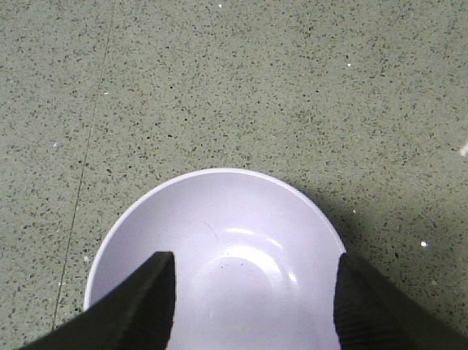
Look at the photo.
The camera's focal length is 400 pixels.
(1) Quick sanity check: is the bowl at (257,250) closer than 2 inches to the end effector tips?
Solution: No
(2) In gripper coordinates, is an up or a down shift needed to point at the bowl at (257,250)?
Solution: Down
